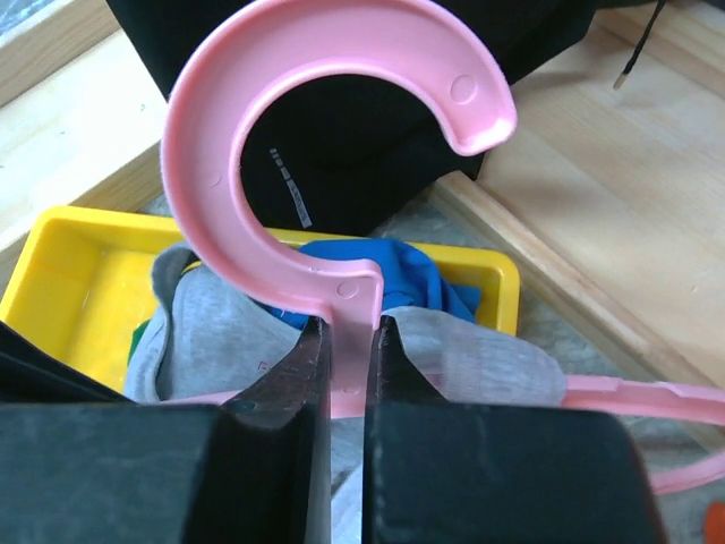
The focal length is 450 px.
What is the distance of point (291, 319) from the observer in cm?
24.4

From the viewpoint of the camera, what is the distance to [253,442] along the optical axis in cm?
4.3

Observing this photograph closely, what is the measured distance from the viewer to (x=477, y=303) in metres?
0.31

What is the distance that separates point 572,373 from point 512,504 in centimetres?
31.5

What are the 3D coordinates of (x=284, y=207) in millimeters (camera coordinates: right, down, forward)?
(-57, -41, 295)

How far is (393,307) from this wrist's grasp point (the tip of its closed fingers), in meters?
0.08

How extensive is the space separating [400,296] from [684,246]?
22.5 centimetres

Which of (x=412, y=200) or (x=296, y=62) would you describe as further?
(x=412, y=200)

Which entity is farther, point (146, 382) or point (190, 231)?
point (146, 382)

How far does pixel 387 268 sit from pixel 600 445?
0.23m

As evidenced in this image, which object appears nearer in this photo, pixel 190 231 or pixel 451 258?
pixel 190 231

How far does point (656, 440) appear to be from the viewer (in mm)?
288

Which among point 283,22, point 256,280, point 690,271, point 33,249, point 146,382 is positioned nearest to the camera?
point 283,22

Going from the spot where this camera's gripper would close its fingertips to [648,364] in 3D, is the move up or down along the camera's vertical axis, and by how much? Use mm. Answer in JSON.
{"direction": "down", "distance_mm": 37}

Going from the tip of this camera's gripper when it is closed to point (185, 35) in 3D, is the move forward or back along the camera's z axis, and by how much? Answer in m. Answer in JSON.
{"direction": "forward", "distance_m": 0.038}

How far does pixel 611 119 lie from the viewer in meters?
0.36

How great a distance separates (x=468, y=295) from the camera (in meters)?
0.31

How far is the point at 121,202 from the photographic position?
39.6cm

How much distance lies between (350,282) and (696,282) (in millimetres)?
304

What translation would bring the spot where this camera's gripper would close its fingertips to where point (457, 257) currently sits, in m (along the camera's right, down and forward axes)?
(0.060, -0.026, 0.135)

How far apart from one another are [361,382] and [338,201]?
0.827ft

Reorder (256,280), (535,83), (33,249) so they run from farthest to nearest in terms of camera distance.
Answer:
(535,83), (33,249), (256,280)

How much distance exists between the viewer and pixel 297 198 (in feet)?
0.97

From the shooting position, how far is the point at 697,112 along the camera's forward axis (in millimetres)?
348

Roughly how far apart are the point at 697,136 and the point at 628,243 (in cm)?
10.7

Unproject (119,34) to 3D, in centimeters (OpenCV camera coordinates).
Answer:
(-27.8, -25.9, 48.6)

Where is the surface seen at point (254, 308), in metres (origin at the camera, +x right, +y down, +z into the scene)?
(-0.064, 0.022, 0.244)
